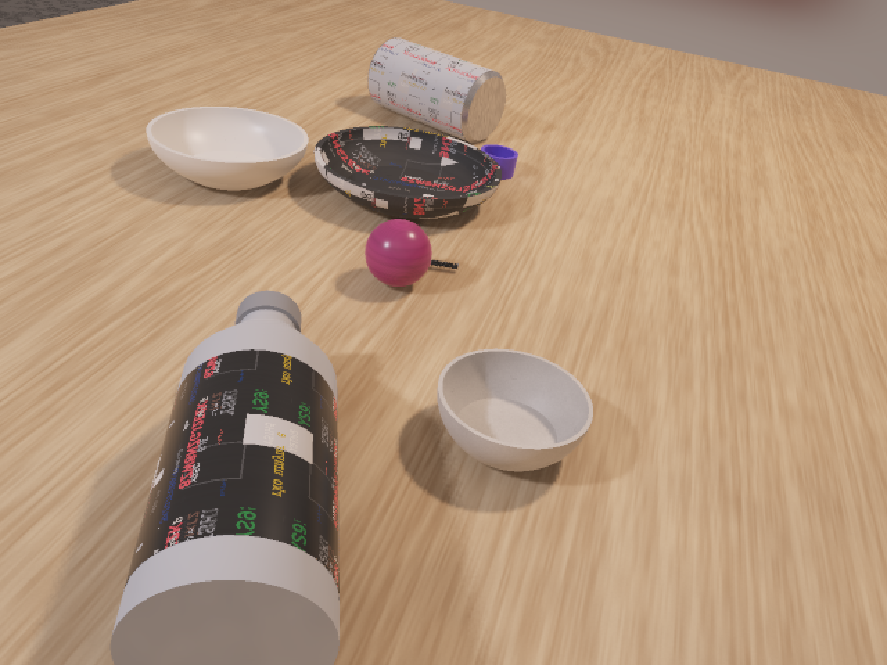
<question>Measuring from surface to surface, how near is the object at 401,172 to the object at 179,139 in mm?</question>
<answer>About 5mm</answer>
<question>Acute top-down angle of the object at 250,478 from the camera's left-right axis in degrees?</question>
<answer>About 83 degrees</answer>
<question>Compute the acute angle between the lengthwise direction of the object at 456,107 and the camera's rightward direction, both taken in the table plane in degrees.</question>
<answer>About 39 degrees</answer>
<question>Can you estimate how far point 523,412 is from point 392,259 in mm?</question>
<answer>About 124mm</answer>
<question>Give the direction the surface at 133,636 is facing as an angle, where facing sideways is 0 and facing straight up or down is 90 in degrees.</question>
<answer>About 0 degrees</answer>
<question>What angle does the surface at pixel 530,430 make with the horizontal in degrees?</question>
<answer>About 0 degrees</answer>
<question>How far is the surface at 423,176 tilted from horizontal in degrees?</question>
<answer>About 2 degrees</answer>
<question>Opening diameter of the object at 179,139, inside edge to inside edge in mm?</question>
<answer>About 106mm</answer>
